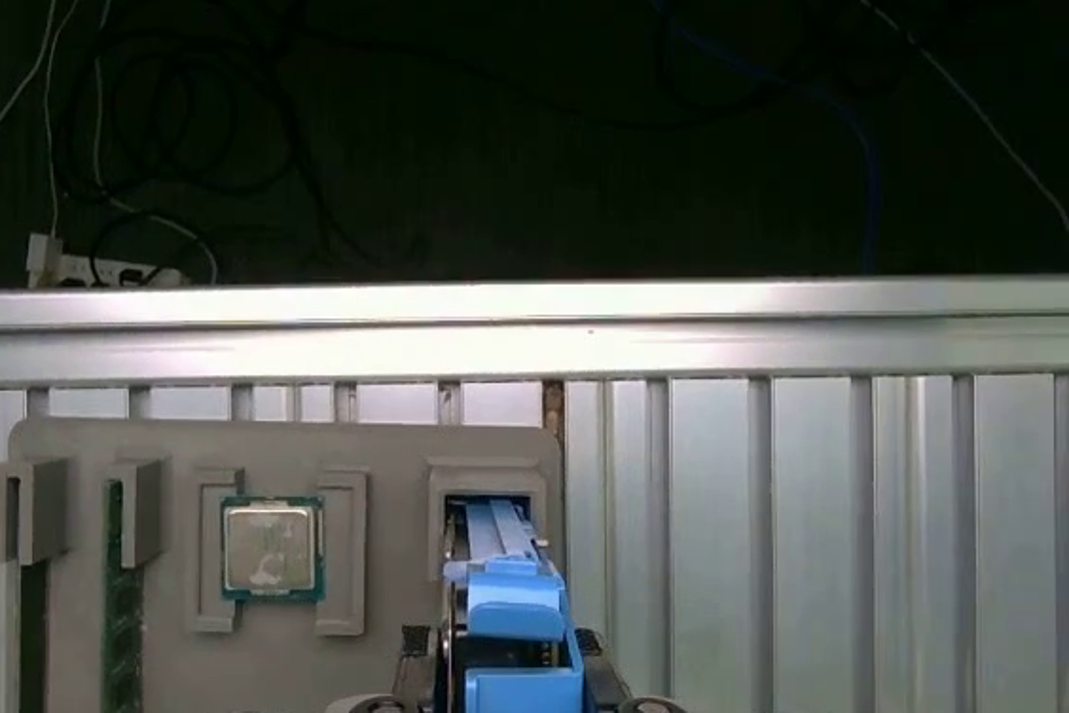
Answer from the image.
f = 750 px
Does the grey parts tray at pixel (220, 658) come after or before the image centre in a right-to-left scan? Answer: after
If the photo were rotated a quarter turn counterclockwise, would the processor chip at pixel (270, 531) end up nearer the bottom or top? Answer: bottom
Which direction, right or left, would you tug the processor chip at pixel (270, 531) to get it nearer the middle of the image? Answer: right
